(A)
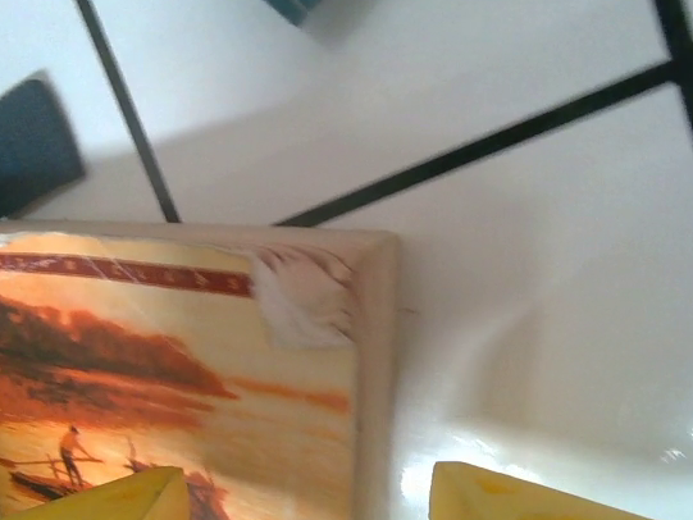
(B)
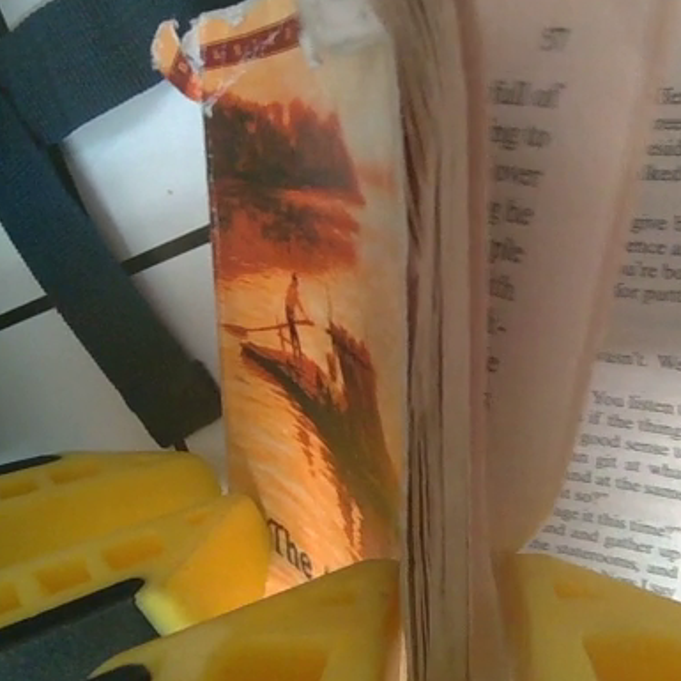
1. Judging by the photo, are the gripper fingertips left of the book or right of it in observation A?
right
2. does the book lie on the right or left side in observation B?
right
